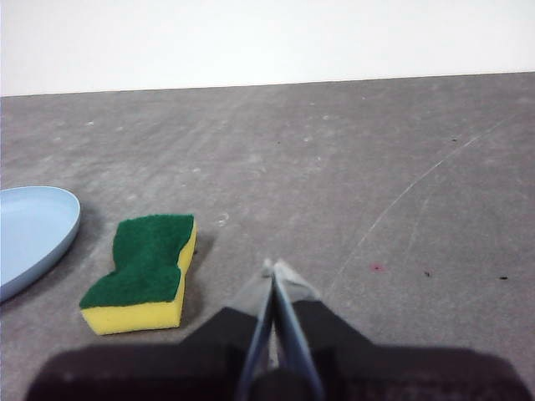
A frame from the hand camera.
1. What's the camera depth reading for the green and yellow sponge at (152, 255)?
294 millimetres
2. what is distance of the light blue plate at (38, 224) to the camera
399 millimetres
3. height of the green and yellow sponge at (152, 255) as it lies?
38 millimetres
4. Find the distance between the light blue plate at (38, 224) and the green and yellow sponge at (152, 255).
186 millimetres
